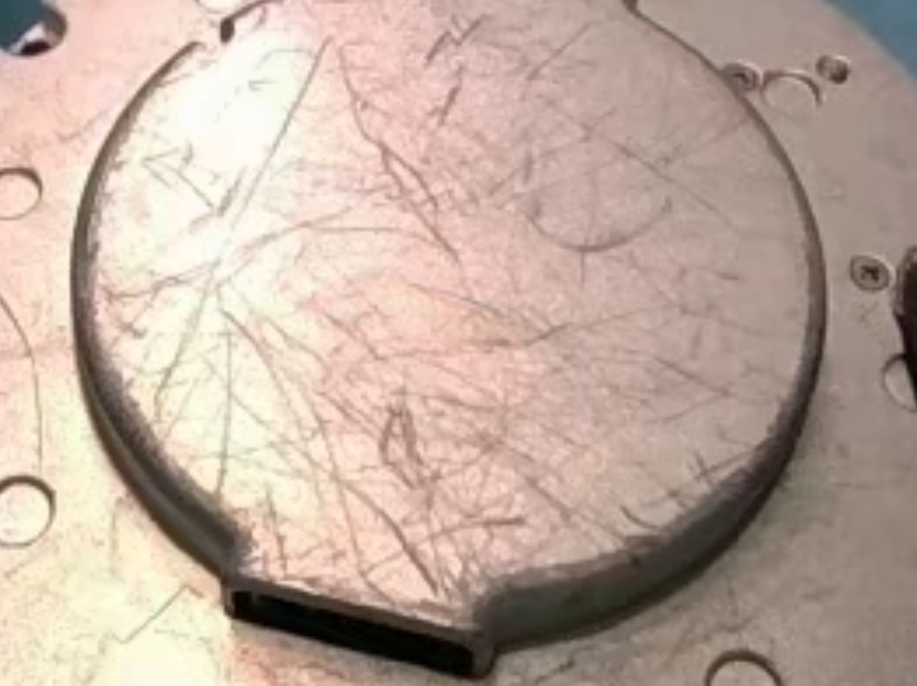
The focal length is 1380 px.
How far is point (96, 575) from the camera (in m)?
0.090
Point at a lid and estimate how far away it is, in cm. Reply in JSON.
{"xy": [446, 369], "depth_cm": 9.3}
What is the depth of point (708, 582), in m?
0.089
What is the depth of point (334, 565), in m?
0.085
